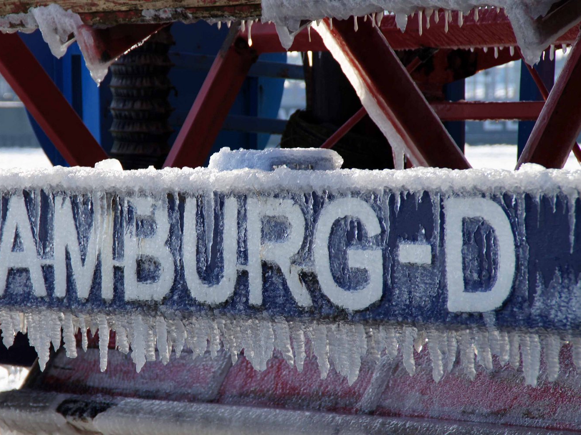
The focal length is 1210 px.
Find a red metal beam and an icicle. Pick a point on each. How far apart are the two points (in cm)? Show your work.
Red metal beam: pixel (392, 92), depth ≈ 256.1 cm
Icicle: pixel (104, 342), depth ≈ 212.3 cm
Offset in the image plane ≈ 75.3 cm
Depth offset = 256.1 - 212.3 = 43.8 cm
Distance = √(offset in the image plane² + depth offset²) = √(75.3² + 43.8²) = 87.1 cm
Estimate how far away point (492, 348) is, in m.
1.906
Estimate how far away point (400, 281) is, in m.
1.933
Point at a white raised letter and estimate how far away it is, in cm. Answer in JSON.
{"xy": [456, 254], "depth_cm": 189.0}
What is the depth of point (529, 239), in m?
1.869
